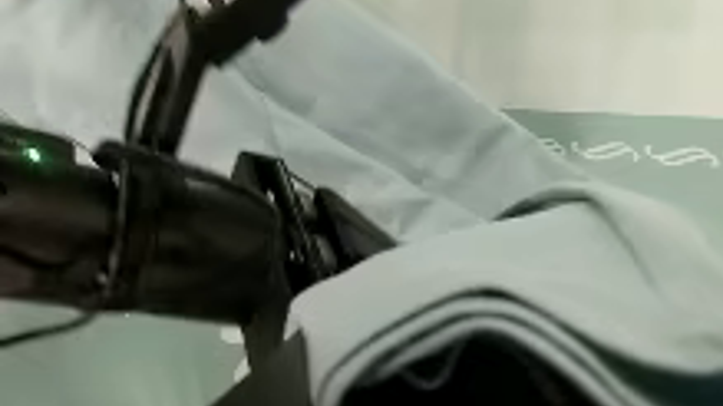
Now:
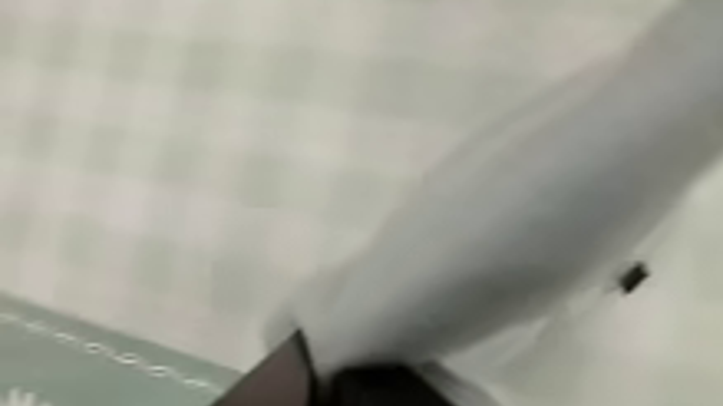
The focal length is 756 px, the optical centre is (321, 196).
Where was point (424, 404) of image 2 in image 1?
on the gripper
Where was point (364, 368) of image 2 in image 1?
on the gripper
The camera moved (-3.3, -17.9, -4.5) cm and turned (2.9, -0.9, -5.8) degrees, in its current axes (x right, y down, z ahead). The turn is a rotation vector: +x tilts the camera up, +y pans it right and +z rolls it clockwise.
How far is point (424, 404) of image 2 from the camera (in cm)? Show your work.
In image 1: it moves with the camera, so can't triangulate
Estimated depth ~ 14.2 cm
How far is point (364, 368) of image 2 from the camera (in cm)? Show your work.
In image 1: it moves with the camera, so can't triangulate
Estimated depth ~ 16.0 cm
